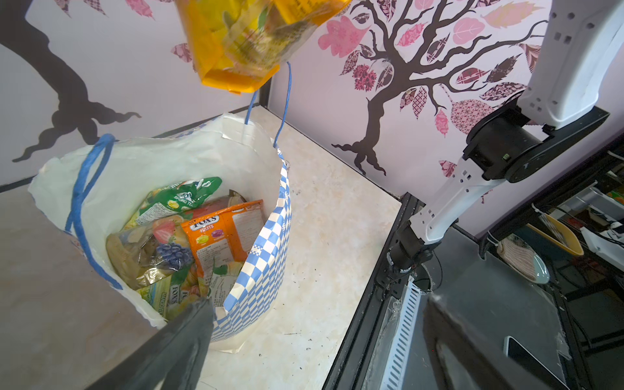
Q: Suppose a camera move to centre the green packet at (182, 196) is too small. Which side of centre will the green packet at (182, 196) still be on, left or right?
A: left
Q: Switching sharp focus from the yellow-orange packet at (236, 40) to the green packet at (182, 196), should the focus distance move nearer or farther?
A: farther
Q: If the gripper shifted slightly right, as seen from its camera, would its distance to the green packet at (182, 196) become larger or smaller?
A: larger
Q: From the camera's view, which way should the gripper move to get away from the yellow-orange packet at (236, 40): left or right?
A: right
